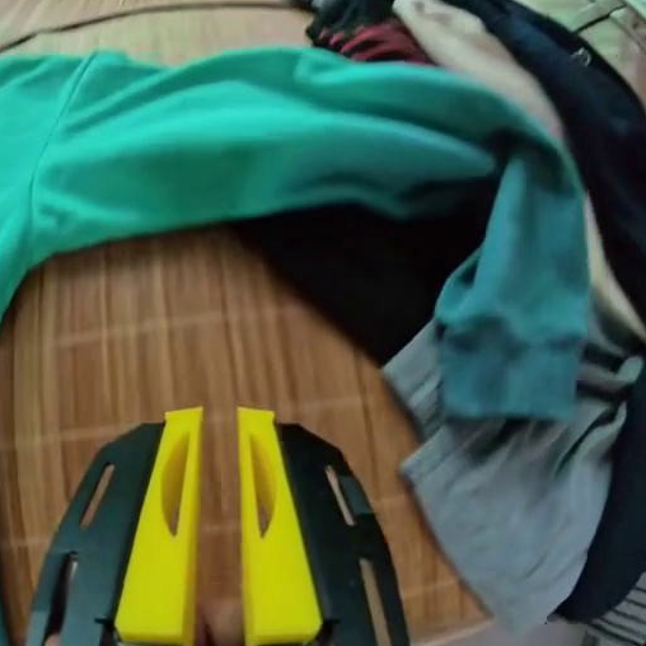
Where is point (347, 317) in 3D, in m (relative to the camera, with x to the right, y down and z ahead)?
(0.016, -0.004, 0.236)

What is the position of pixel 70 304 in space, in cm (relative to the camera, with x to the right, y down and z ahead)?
(-16.3, -2.2, 19.8)

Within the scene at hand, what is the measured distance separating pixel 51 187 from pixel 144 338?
12.9 centimetres

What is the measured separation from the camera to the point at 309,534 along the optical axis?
69 mm

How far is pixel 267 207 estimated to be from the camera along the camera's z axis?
0.770 feet

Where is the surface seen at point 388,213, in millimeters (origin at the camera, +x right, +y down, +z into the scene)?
(48, -78, 257)

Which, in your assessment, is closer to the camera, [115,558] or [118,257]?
[115,558]

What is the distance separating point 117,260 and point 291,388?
0.15 m

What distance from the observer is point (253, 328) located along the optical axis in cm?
22.4

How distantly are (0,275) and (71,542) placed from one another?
0.21 metres

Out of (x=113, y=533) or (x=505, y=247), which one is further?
(x=505, y=247)

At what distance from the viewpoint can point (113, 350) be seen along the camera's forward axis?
0.641 feet

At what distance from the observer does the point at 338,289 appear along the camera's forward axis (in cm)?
23.7

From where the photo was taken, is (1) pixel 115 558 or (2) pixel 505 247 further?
(2) pixel 505 247

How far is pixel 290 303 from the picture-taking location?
23.7 centimetres

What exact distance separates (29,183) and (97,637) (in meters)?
0.28

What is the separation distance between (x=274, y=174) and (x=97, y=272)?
133 millimetres

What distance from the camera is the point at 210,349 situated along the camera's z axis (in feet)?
0.69

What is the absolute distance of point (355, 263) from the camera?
24.2 cm

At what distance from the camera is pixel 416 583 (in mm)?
192

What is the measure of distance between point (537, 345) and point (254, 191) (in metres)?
0.20
